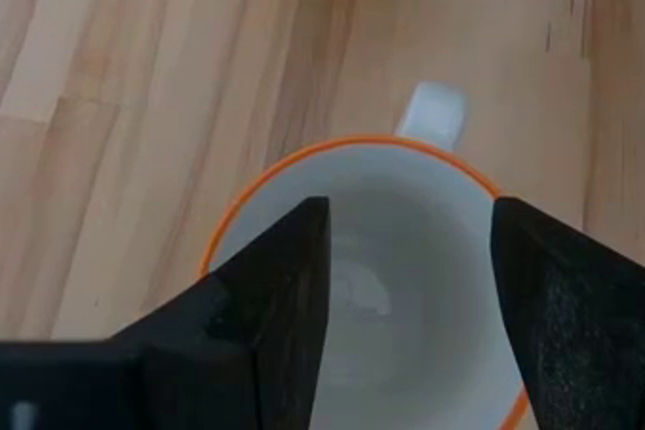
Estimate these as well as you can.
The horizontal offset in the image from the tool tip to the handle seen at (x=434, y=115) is 0.4 inches to the right.
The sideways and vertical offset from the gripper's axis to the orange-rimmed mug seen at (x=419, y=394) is 0.1 inches to the right and 2.5 inches down.
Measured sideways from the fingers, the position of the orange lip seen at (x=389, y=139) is 0.2 inches to the left.
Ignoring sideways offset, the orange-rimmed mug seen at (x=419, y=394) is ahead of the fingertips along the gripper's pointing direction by 1.1 inches.
